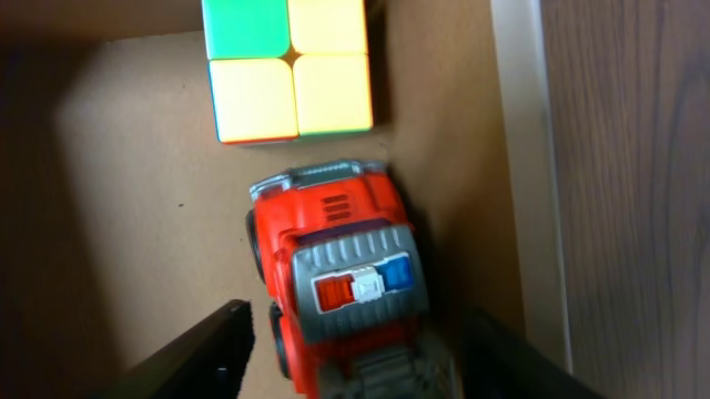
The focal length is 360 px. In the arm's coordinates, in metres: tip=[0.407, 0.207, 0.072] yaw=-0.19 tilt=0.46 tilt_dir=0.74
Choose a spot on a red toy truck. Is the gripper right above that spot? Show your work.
Red toy truck: pixel (338, 265)
Where the gripper would land: (342, 316)
Offset right in the picture ≈ -0.001 m
Offset up in the picture ≈ 0.015 m
Picture right, in the arm's axes = (cos(yaw), sin(yaw)) = (cos(-0.19), sin(-0.19)) = (0.982, -0.189)
Picture up, in the arm's axes = (-sin(yaw), cos(yaw)) = (0.189, 0.982)
Move = offset right × picture right + offset up × picture up = -0.001 × (0.982, -0.189) + 0.015 × (0.189, 0.982) = (0.002, 0.015) m
Goal = tip + move = (0.407, 0.207) + (0.002, 0.015) = (0.409, 0.222) m
Length of the move = √(0.002² + 0.015²) = 0.015 m
Lined up (within 0.02 m)? 0.015 < 0.02, so yes
